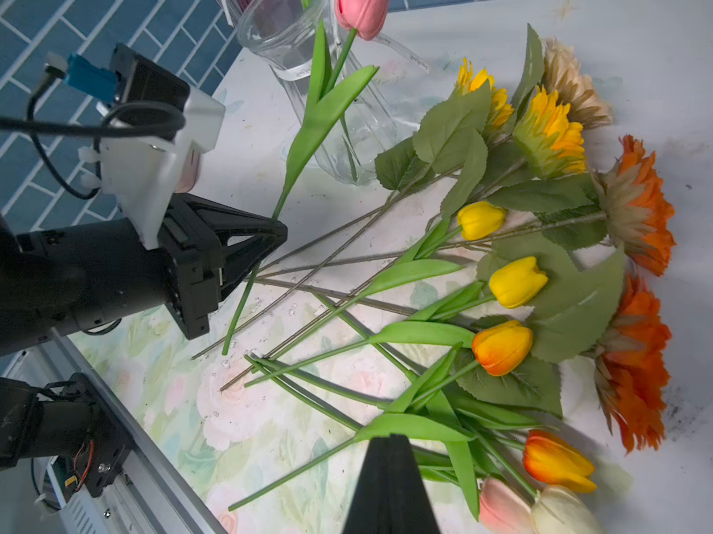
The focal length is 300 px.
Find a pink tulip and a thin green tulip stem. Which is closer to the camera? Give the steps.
Pink tulip: at (366, 25), depth ≈ 20.8 cm
Thin green tulip stem: at (343, 446), depth ≈ 28.2 cm
Comparison: 20.8 < 28.2
Closer: pink tulip
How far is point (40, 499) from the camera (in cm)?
40.5
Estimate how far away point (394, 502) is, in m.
0.070
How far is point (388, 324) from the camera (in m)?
0.305
